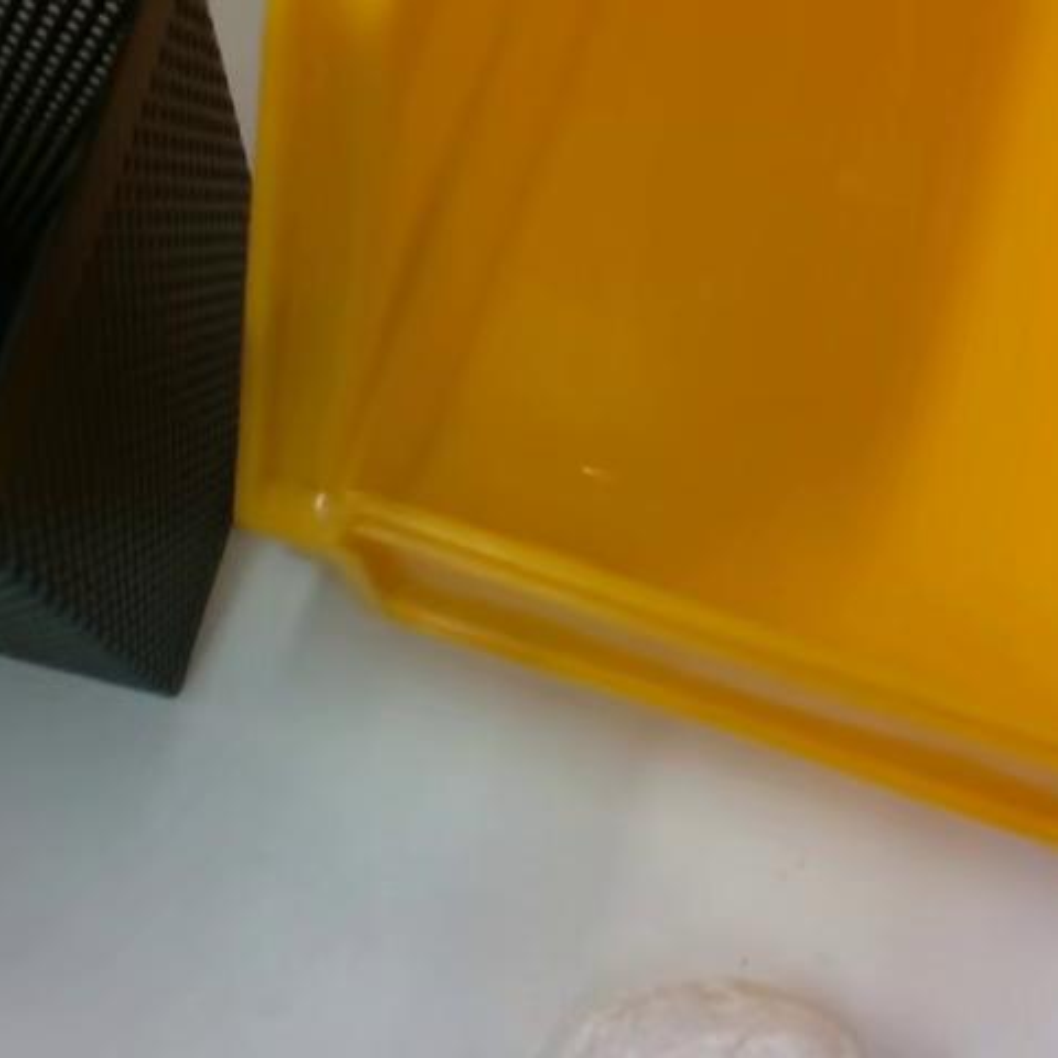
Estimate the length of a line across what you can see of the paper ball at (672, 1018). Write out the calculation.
Physical size ≈ 4.0 cm
Endpoints: (578, 1018), (838, 1018)
Size in the image = 838 - 578 = 260 px
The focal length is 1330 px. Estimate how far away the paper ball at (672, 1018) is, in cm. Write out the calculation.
Distance = focal length * physical size / size in the image = 1330 * 4.0 / 260 = 20.5 cm
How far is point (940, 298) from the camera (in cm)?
24.0
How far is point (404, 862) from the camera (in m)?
0.217
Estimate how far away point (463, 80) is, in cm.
17.3
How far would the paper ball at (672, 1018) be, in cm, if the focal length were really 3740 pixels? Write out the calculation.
Distance = focal length * physical size / size in the image = 3740 * 4.0 / 260 = 57.5 cm
